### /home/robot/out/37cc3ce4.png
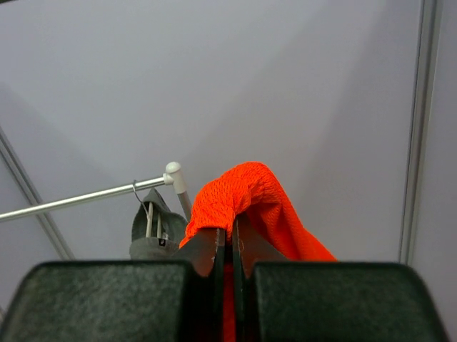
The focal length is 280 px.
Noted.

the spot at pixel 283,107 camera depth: 71.4 centimeters
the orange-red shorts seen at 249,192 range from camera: 12.7 centimeters
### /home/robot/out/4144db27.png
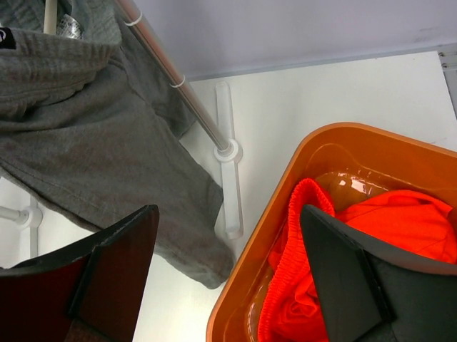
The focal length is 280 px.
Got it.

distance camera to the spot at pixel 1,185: 75.0 centimeters
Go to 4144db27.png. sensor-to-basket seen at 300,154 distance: 40.2 centimeters
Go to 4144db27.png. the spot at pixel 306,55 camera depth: 65.2 centimeters
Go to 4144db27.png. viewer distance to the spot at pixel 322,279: 11.6 centimeters
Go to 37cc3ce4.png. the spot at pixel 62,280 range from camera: 3.3 centimeters
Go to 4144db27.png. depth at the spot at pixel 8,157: 18.6 centimeters
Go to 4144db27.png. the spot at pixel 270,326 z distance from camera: 41.5 centimeters
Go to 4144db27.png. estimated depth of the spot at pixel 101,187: 26.5 centimeters
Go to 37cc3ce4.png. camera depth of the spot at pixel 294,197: 83.4 centimeters
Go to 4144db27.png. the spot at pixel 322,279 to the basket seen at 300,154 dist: 30.1 centimeters
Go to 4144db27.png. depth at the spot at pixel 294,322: 41.8 centimeters
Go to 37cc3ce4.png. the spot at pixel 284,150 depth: 76.8 centimeters
